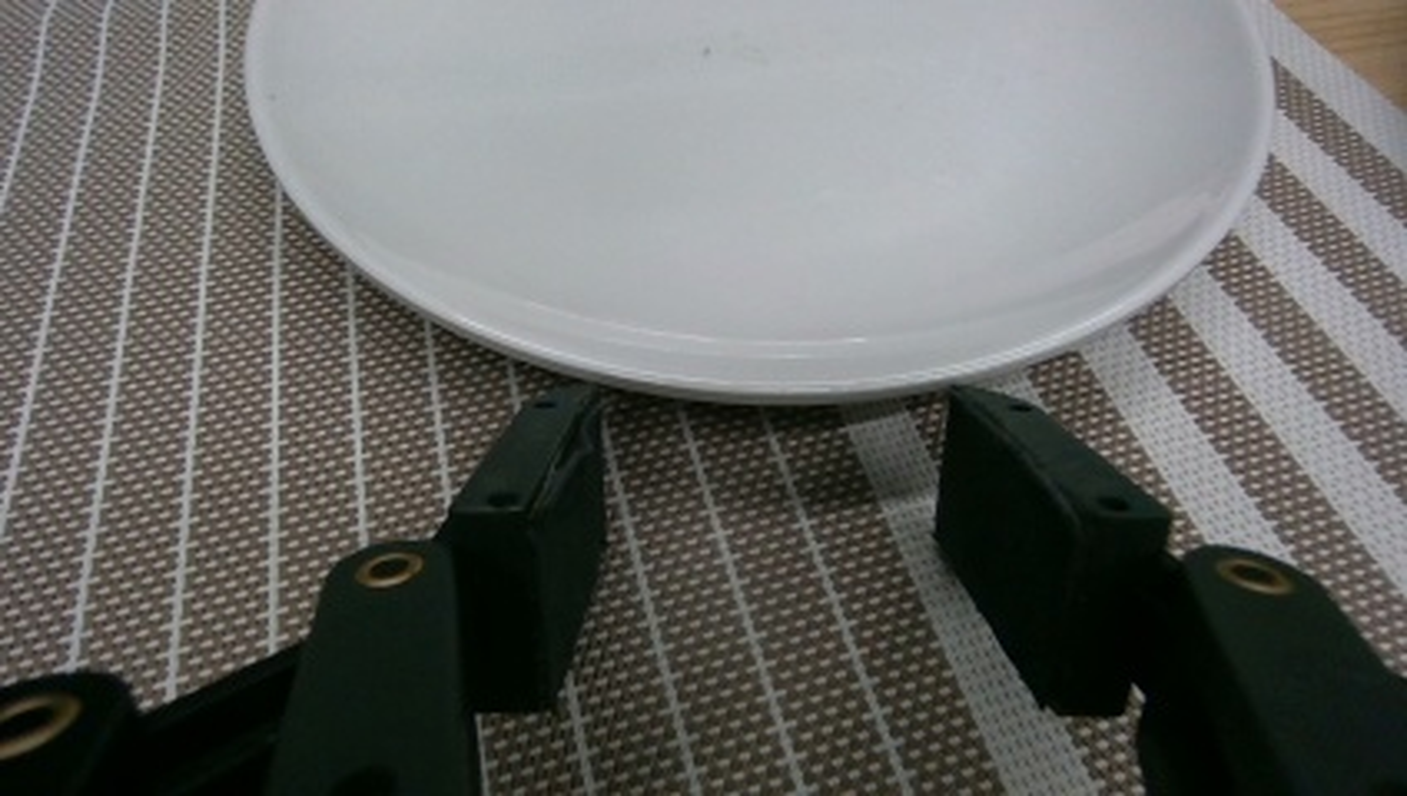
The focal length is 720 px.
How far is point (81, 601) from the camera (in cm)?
10.1
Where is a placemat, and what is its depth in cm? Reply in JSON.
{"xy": [250, 419], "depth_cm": 11.7}
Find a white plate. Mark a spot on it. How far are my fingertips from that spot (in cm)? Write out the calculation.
Where the fingertips would meet: at (766, 448), depth ≈ 11.4 cm
White plate: at (725, 200), depth ≈ 13.1 cm
Ahead = object depth − fingertip depth = 13.1 − 11.4 = 1.7 cm
Right of the fingertips ≈ -0.6 cm
Down from the fingertips ≈ -4.4 cm
Distance = √(ahead² + right² + down²) = √(1.7² + (-0.6)² + (-4.4)²) = 4.8 cm
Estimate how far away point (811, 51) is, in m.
0.16
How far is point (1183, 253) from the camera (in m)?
0.10
